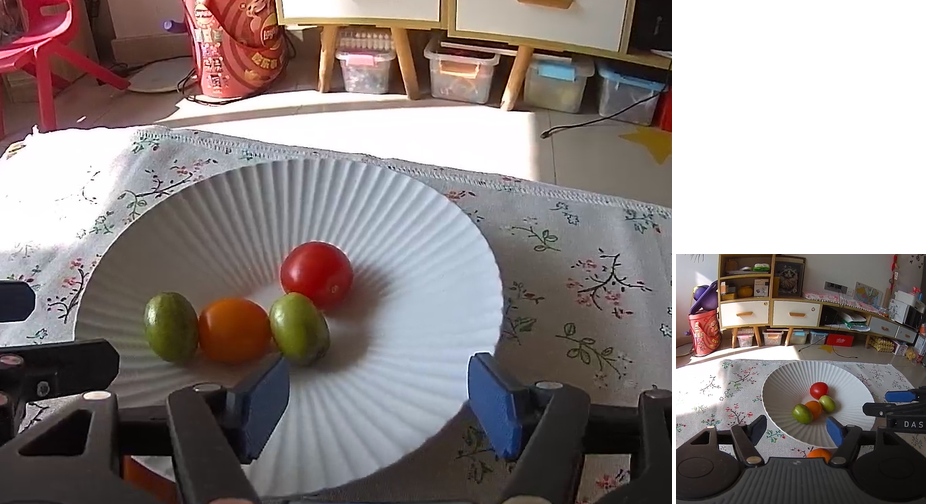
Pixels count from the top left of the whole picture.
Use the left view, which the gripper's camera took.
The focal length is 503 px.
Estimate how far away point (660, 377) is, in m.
0.236
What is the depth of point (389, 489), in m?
0.200
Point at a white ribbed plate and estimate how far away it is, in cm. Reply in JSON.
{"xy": [448, 228], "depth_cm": 26.7}
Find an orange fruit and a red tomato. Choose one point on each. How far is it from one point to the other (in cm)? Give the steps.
Orange fruit: at (234, 329), depth ≈ 23.0 cm
Red tomato: at (317, 275), depth ≈ 25.1 cm
Gap in the image plane ≈ 4.5 cm
Depth gap = 25.1 - 23.0 = 2.1 cm
Total distance = √(gap in the image plane² + depth gap²) = √(4.5² + 2.1²) = 5.0 cm
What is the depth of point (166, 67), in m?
1.412
